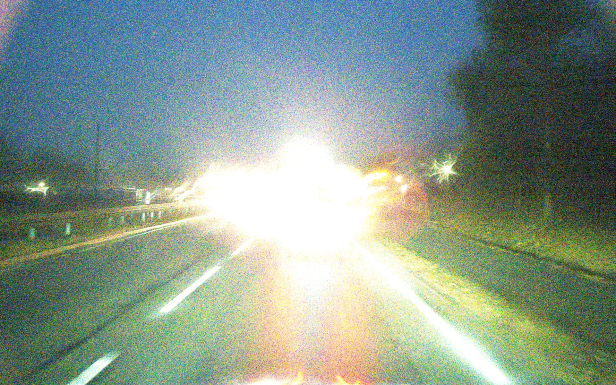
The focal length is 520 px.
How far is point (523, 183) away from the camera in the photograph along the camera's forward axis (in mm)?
21509

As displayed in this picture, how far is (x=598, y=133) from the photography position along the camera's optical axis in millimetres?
15673

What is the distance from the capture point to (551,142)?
1839cm

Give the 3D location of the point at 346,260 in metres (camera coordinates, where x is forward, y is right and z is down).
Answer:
(11.71, 0.77, 1.54)

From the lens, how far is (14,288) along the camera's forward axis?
26.5ft

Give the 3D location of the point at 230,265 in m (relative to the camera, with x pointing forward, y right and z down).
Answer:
(10.93, -1.73, 1.54)

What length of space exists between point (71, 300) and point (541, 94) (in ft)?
52.5

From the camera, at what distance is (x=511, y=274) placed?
365 inches

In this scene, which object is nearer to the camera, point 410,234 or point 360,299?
point 360,299

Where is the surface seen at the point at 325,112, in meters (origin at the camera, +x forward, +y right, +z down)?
(78.26, 1.90, -11.01)

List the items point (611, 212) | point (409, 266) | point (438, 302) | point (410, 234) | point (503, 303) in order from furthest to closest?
point (410, 234) > point (611, 212) > point (409, 266) > point (438, 302) > point (503, 303)

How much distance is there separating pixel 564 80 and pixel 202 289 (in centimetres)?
1321

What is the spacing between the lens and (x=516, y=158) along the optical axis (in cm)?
2117

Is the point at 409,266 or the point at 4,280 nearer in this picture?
the point at 4,280

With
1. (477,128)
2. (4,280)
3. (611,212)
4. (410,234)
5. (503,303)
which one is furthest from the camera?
(477,128)

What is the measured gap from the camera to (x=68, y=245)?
12.7 metres

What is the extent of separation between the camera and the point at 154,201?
869 inches

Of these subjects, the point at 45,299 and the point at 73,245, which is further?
the point at 73,245

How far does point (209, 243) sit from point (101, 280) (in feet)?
20.8

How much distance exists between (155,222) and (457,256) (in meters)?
14.4

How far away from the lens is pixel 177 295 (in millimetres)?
7561

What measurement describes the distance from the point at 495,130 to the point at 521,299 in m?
22.4

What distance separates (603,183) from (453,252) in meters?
6.27
